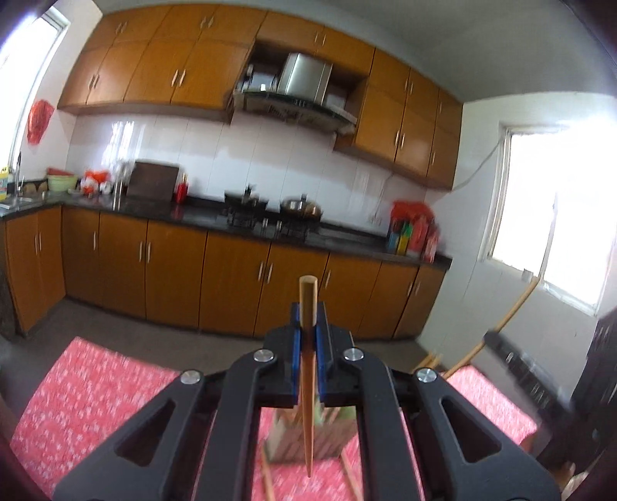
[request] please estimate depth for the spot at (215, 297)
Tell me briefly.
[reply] About 1.42 meters from the camera.
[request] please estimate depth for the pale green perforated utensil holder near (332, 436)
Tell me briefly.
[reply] About 0.27 meters from the camera.
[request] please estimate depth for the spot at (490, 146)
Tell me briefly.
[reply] About 1.50 meters from the camera.
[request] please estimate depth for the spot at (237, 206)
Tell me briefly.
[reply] About 1.52 meters from the camera.
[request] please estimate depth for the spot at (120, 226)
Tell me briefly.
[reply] About 1.12 meters from the camera.
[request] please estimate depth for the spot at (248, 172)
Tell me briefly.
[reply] About 1.81 meters from the camera.
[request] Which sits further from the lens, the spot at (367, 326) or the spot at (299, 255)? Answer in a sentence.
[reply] I'd go with the spot at (367, 326).
